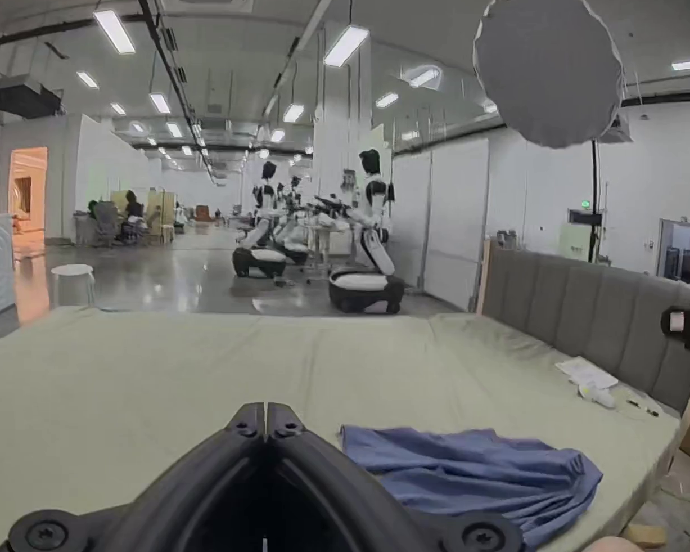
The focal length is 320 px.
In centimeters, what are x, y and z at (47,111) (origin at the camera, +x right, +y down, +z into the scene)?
(-633.1, -377.3, 423.4)

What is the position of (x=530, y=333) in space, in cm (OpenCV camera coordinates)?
(82.1, 24.5, 126.5)

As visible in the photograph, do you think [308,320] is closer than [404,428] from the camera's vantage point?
No

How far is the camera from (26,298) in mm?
2072

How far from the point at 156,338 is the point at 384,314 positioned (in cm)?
245.5

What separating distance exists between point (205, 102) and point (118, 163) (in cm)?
315.1

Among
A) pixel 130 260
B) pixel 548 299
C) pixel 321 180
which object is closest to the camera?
pixel 548 299

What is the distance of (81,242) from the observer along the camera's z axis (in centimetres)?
539.5

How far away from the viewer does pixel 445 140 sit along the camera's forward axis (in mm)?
9773

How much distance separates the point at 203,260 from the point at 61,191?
4096mm

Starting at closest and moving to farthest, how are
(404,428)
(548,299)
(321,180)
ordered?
(404,428)
(548,299)
(321,180)

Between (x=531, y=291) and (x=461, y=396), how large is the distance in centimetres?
75.6

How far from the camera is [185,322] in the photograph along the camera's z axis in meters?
1.035

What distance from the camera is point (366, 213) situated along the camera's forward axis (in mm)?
2987

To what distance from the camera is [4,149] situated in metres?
3.994

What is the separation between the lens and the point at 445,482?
454 millimetres

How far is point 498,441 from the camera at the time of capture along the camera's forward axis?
0.556 metres

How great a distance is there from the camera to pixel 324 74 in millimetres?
6117

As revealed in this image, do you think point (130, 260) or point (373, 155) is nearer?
point (373, 155)

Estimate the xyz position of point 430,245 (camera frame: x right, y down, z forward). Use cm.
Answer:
(107.4, -37.4, 393.0)

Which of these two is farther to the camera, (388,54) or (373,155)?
(388,54)

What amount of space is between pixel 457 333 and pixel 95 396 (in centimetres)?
124.4

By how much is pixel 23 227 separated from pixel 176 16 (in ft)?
20.499
